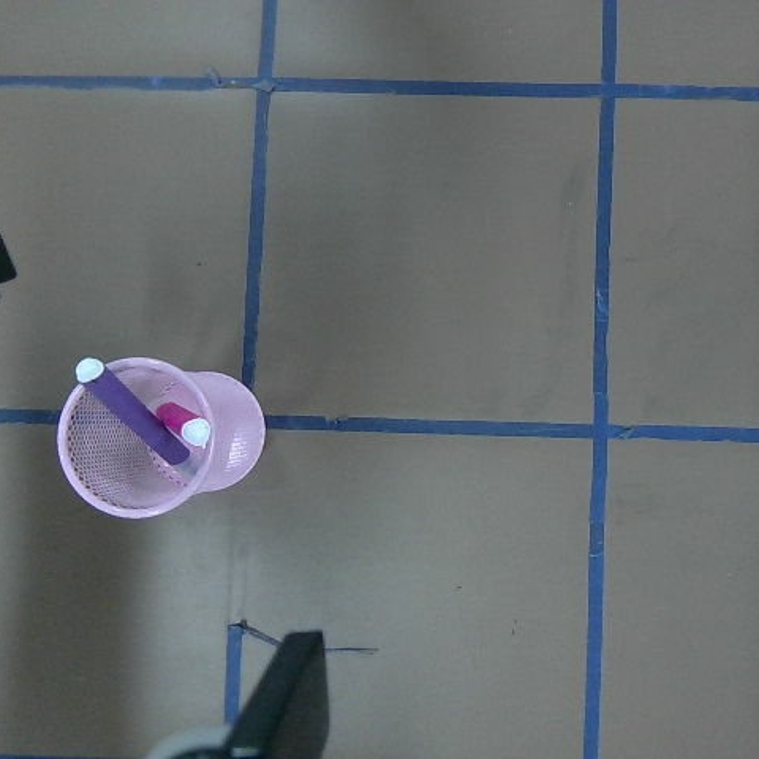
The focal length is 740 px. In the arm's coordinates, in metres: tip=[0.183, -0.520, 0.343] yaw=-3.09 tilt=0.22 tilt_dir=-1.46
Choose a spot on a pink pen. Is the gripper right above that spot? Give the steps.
Pink pen: pixel (182, 422)
Going straight down, the gripper lands at: (517, 516)
Error right in the picture ≈ -0.194 m
Error up in the picture ≈ 0.064 m
Picture right, in the arm's axes = (cos(yaw), sin(yaw)) = (cos(-3.09), sin(-3.09)) = (-0.999, -0.052)
Picture up, in the arm's axes = (-sin(yaw), cos(yaw)) = (0.052, -0.999)
Move = error right × picture right + error up × picture up = -0.194 × (-0.999, -0.052) + 0.064 × (0.052, -0.999) = (0.197, -0.054) m
Goal = tip + move = (0.183, -0.520) + (0.197, -0.054) = (0.380, -0.574) m
Length of the move = √(0.197² + (-0.054)²) = 0.204 m
Lined up (within 0.02 m)? 0.204 ≥ 0.02, so no
